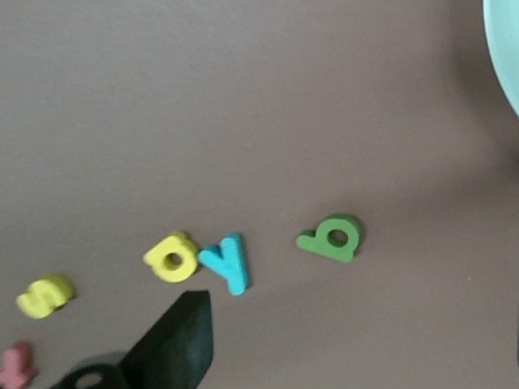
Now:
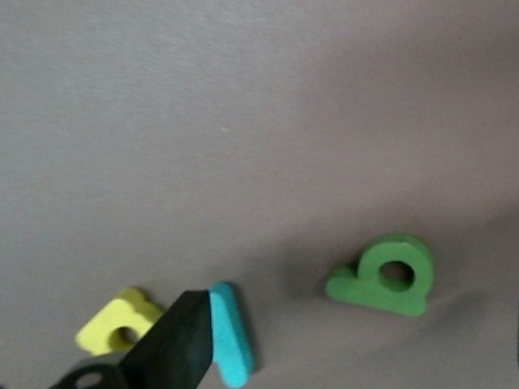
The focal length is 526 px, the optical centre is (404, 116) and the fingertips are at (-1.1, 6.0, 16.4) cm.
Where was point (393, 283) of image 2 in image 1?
[335, 242]
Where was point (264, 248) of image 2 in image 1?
[261, 212]
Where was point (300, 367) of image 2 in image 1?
[275, 287]
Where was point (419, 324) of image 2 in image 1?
[349, 268]
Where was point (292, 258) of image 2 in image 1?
[277, 219]
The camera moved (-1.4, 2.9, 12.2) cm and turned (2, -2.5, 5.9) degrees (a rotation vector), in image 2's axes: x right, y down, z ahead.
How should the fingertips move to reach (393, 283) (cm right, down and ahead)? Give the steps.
Same point in image 1: (335, 242)
Lens distortion: small
With the camera's turn undone = (335, 242) rotated by (-2, 2.5, -5.9) degrees = (372, 266)
Shift in x = 372 - 393 = -21 px
Pixels from centre = 372 - 404 = -32 px
Depth = (focal length * move right - pixels from centre * move ahead) / shift = (526 * (-1.4) - (-32) * 12.2) / (-21) = (-736.4 - (-390.4)) / (-21) = -346 / (-21) = 16.5 cm
Right of the camera = (x - centre x) * depth / focal length = (393 - 404) * 16.5 / 526 = -0.3 cm
Down from the camera = (y - centre y) * depth / focal length = (283 - 116) * 16.5 / 526 = 5.2 cm
From the fingertips = (right, down, depth) - fingertips = (-0.3, 5.2, 16.5) - (-1.1, 6.0, 16.4) = (0.8, -0.8, 0.1) cm
Between the fingers? yes
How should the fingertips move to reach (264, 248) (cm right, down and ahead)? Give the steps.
Same point in image 1: (261, 212)
Lens distortion: small
With the camera's turn undone = (261, 212) rotated by (-2, 2.5, -5.9) degrees = (296, 243)
Shift in x = 296 - 264 = 32 px
Pixels from centre = 296 - 404 = -108 px
Depth = (focal length * move right - pixels from centre * move ahead) / shift = (526 * (-1.4) - (-108) * 12.2) / 32 = (-736.4 - (-1317.6)) / 32 = 581.2 / 32 = 18.2 cm
Right of the camera = (x - centre x) * depth / focal length = (264 - 404) * 18.2 / 526 = -4.8 cm
Down from the camera = (y - centre y) * depth / focal length = (248 - 116) * 18.2 / 526 = 4.6 cm
From the fingertips = (right, down, depth) - fingertips = (-4.8, 4.6, 18.2) - (-1.1, 6.0, 16.4) = (-3.7, -1.4, 1.8) cm
Between the fingers? no
